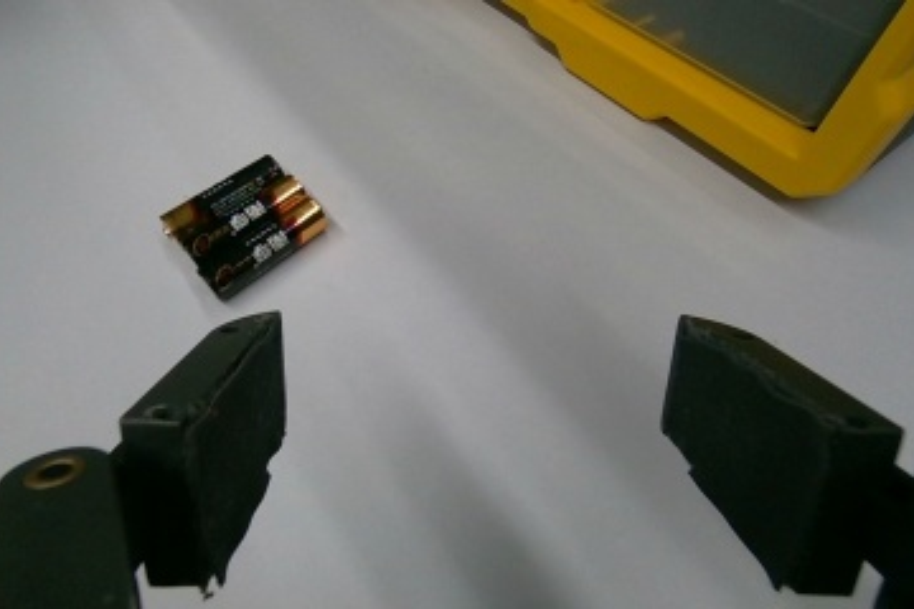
<question>Grasp planning: width of the black-and-copper battery seen at (245, 224)? In cm, please. Number only.</question>
<answer>4.9</answer>
